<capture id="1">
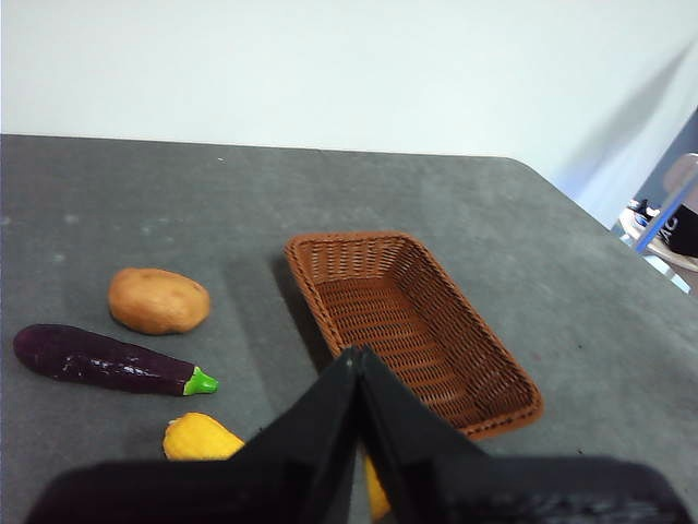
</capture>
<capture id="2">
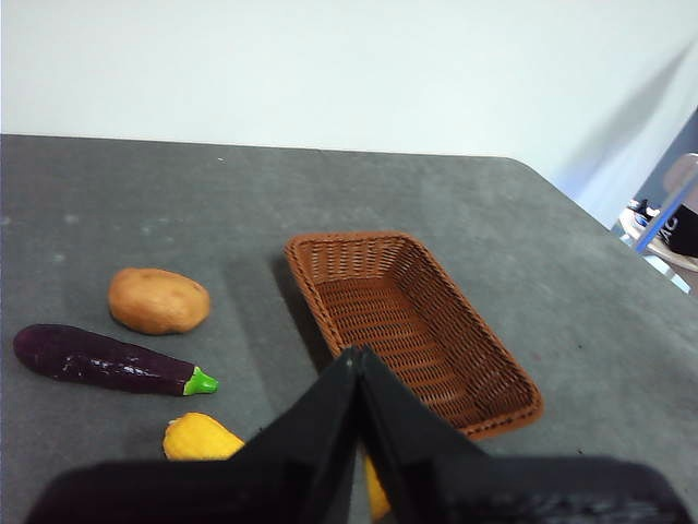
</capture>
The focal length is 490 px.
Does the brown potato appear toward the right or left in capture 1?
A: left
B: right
A
